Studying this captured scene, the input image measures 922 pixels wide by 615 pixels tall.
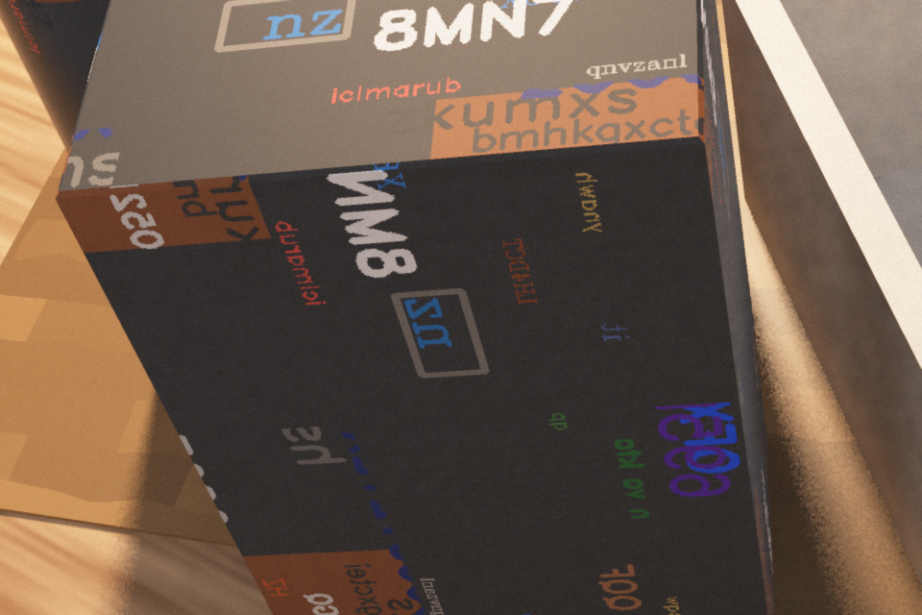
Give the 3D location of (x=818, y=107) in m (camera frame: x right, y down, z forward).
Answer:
(0.071, -0.040, 0.375)

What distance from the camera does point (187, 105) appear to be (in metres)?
0.287

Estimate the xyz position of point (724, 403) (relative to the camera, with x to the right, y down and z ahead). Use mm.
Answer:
(43, 16, 308)

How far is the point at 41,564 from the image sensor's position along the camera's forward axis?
436 mm

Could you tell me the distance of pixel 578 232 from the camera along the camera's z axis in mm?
278

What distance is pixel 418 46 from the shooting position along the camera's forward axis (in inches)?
11.22

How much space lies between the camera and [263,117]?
28.2 centimetres

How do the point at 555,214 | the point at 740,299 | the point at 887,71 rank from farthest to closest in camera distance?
1. the point at 887,71
2. the point at 740,299
3. the point at 555,214

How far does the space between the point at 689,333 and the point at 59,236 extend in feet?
0.828

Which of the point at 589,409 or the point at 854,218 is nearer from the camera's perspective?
the point at 589,409

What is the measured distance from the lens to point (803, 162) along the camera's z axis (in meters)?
0.379

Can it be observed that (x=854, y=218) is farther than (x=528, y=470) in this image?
Yes

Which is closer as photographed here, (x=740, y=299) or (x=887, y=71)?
(x=740, y=299)

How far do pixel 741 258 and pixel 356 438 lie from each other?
0.273 feet

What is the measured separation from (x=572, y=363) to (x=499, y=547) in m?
0.057

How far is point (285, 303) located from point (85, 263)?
21.0 cm

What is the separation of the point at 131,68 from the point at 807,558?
184 millimetres

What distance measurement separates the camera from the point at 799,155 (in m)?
0.381

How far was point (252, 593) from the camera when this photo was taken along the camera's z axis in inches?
16.51

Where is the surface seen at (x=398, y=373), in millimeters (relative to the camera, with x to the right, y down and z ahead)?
(-10, 11, 308)

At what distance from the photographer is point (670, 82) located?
0.885 ft

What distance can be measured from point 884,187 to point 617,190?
0.200m

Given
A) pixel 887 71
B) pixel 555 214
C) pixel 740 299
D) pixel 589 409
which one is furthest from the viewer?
pixel 887 71
